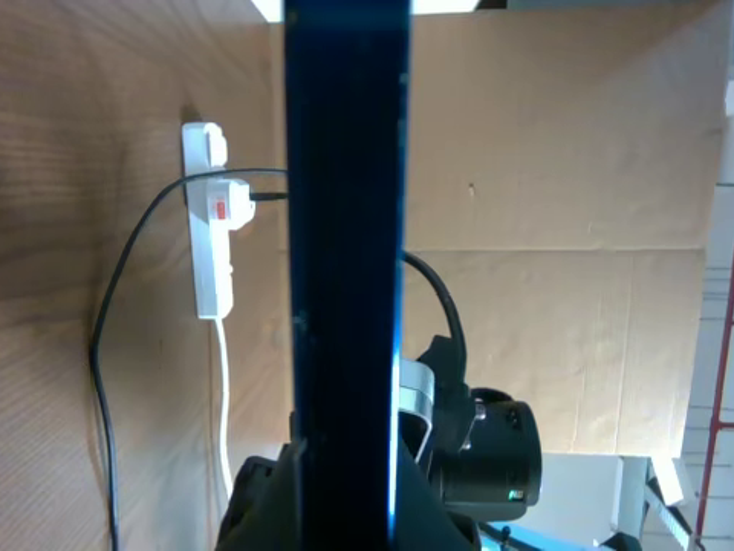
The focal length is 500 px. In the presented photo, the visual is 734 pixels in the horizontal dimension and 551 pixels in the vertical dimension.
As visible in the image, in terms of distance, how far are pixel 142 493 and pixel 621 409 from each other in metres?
0.87

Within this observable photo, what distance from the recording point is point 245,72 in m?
0.72

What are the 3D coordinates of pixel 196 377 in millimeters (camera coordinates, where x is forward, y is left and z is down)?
(529, 184, 109)

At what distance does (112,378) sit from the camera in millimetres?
361

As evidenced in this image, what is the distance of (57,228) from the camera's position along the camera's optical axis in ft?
0.98

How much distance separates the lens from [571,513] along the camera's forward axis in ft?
10.72

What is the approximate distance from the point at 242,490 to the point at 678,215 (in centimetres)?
91.0

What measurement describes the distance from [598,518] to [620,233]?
308.7cm

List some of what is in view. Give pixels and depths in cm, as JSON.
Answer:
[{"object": "phone", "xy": [347, 230], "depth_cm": 5.2}, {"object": "socket", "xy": [210, 244], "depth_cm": 51.3}, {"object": "charger", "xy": [230, 204], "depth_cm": 48.6}]

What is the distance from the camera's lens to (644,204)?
2.844 feet

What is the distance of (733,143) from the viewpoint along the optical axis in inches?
105.98

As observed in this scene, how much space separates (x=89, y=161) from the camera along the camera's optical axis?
1.088ft

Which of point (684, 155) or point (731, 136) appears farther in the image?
point (731, 136)

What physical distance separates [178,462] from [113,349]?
0.17m

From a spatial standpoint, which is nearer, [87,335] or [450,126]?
[87,335]

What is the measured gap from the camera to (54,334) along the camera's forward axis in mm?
295

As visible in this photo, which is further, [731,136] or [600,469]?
[600,469]

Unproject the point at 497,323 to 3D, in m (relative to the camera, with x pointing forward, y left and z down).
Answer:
(0.939, -0.244, 0.090)
